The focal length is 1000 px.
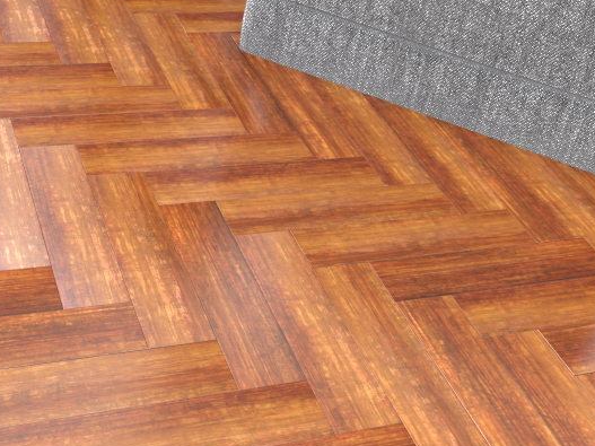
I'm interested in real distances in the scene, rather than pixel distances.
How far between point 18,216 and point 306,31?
107cm

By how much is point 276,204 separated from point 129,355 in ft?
1.99

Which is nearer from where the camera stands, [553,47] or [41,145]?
[41,145]

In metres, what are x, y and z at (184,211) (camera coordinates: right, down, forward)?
(-0.25, -0.03, 2.23)

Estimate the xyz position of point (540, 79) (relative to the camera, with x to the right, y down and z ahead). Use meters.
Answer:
(0.63, -0.37, 2.61)

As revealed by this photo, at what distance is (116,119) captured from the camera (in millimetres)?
2504

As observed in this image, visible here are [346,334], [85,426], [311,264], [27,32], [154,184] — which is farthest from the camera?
[27,32]

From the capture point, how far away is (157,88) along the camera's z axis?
2.66 meters

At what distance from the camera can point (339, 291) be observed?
2098mm

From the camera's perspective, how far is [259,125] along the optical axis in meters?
2.59

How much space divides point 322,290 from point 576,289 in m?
0.59

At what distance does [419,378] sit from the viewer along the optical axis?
6.33ft

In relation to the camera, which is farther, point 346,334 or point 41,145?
point 41,145

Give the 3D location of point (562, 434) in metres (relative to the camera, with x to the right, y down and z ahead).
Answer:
(0.49, 0.39, 1.88)

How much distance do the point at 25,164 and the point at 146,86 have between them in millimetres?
498

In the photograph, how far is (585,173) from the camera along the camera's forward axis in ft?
8.77

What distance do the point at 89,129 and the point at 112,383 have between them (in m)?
0.86

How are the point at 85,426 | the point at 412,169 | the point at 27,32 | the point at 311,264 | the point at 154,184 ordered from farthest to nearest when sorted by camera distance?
the point at 27,32 > the point at 412,169 > the point at 154,184 > the point at 311,264 > the point at 85,426

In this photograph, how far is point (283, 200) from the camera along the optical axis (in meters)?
2.34

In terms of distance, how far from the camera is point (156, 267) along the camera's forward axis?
2062 millimetres

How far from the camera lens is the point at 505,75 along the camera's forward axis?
265 cm

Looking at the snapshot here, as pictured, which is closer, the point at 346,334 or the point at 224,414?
the point at 224,414

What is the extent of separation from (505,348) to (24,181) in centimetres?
110
